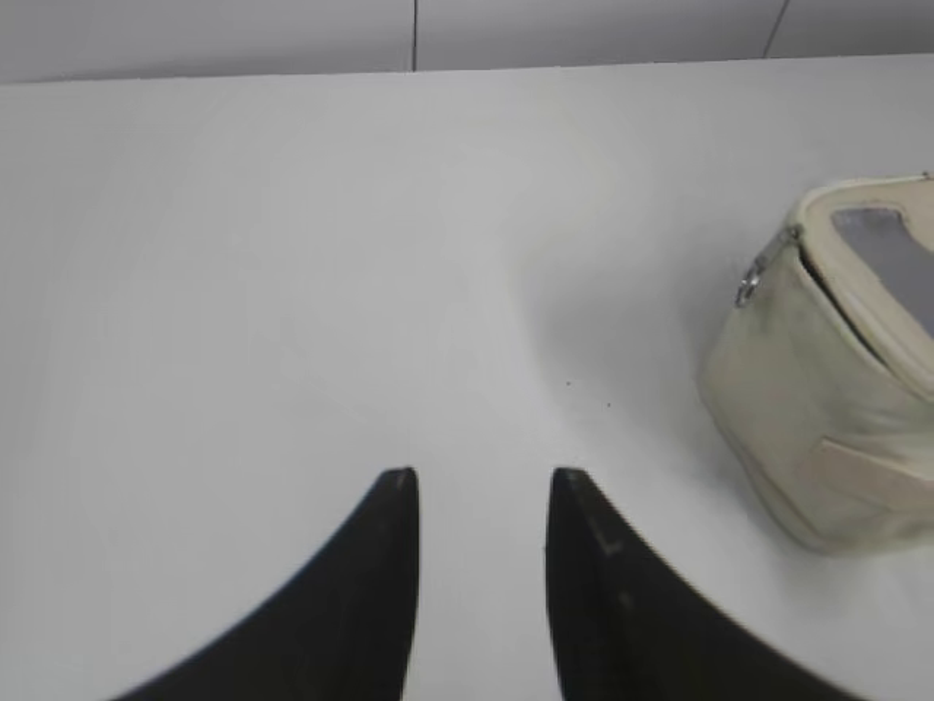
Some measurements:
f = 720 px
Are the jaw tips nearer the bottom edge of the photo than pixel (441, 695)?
No.
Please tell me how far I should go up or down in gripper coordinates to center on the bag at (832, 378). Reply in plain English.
The TCP, moving up or down in the end effector's frame to center on the bag at (832, 378), needs to go 2.7 inches down.
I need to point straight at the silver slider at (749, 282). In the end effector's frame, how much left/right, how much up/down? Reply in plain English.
The alignment correction needed for the silver slider at (749, 282) in the gripper's own frame is 5.7 inches to the right and 1.6 inches down.
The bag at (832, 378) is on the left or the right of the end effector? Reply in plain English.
The side of the gripper that the bag at (832, 378) is on is the right.
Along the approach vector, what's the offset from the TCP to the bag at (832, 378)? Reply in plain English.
Depth-wise, along the approach, the bag at (832, 378) lies in front of the fingers by 8.0 inches.
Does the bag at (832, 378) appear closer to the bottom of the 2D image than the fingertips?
No.
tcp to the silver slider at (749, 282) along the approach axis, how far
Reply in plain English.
The silver slider at (749, 282) lies ahead of the gripper tips, along the gripper axis, by 10.3 inches.
